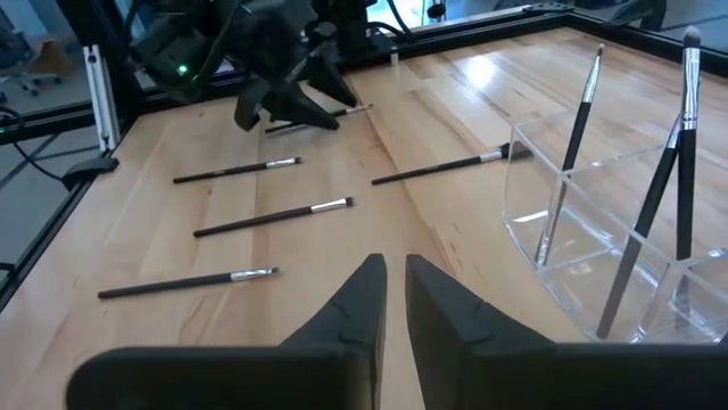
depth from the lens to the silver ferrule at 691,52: 7.2 in
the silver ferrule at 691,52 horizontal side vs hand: right
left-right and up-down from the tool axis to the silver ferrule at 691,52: right 6.1 in; up 2.5 in
